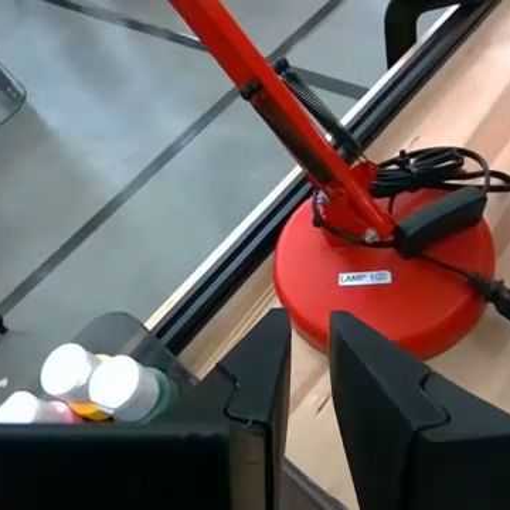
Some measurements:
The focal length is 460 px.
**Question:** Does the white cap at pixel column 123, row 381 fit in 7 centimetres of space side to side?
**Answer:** Yes.

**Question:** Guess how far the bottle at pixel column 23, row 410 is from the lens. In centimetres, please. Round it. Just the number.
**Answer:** 23

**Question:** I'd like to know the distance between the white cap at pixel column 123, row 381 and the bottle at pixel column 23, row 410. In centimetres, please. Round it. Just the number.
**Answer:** 6

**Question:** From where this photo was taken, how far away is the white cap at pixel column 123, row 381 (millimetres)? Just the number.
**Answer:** 218

